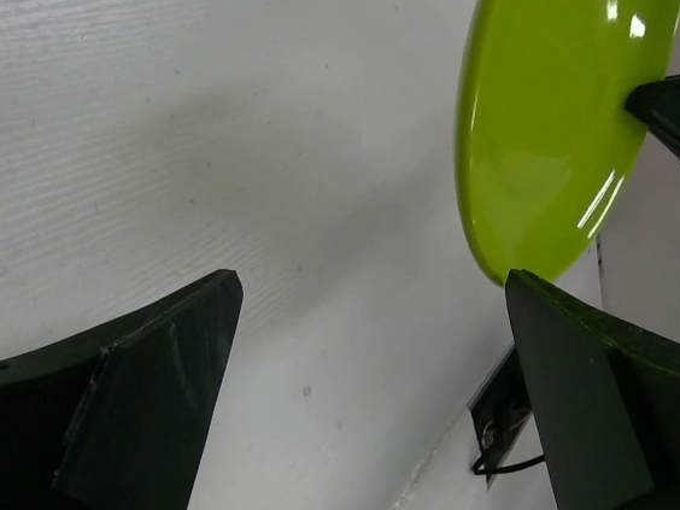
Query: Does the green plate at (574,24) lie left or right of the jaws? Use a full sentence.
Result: From the hand's current position, the green plate at (574,24) is to the right.
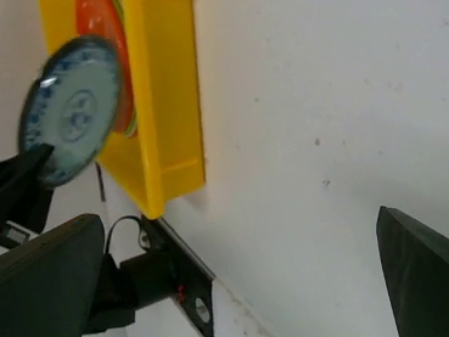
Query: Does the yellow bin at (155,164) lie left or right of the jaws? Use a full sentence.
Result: From the hand's current position, the yellow bin at (155,164) is to the left.
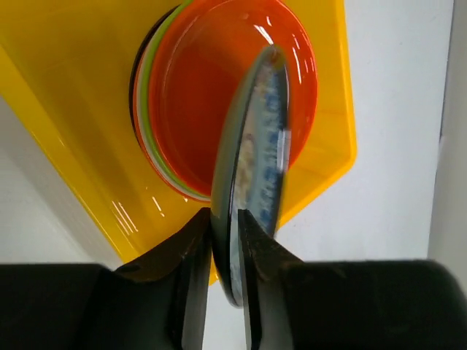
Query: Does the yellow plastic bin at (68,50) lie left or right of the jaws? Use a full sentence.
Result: From the hand's current position, the yellow plastic bin at (68,50) is to the left.
